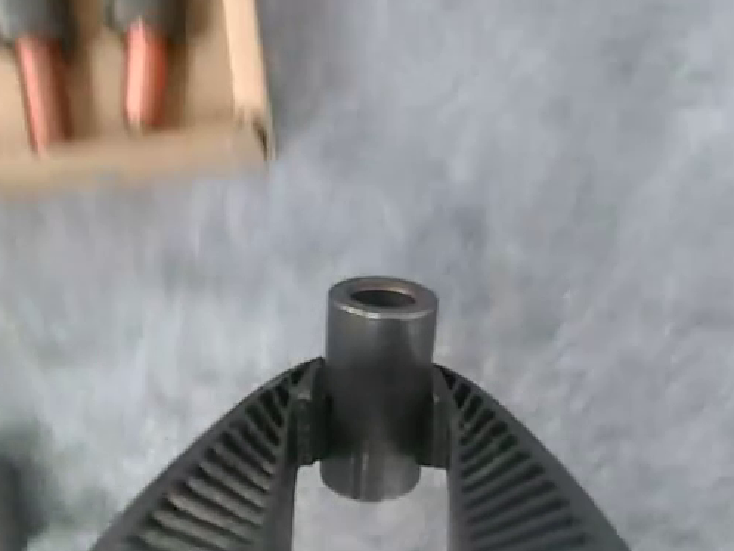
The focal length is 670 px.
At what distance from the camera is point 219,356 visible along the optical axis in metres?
0.17

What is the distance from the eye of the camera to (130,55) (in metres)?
0.16

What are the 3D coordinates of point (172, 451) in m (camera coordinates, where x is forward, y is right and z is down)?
(0.167, -0.048, 0.043)

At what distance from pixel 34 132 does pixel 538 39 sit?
0.412 ft

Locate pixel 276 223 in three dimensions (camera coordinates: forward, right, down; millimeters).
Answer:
(169, -23, -13)

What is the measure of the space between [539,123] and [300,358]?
87mm

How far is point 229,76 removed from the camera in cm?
16.8

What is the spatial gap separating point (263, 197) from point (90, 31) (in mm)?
58

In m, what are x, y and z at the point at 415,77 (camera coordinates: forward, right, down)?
(0.172, 0.013, -0.051)

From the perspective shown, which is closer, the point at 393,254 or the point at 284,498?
the point at 284,498

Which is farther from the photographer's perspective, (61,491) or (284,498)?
(61,491)

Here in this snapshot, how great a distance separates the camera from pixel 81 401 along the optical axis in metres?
0.17

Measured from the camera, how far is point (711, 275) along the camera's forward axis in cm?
17.3

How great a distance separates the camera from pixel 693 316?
0.17 m

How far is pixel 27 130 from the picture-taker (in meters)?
0.17

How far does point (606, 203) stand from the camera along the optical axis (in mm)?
172

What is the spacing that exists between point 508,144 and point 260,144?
6.4cm

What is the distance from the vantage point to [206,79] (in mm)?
168

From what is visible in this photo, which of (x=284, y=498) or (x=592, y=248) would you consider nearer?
(x=284, y=498)

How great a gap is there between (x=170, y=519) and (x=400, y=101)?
118 mm
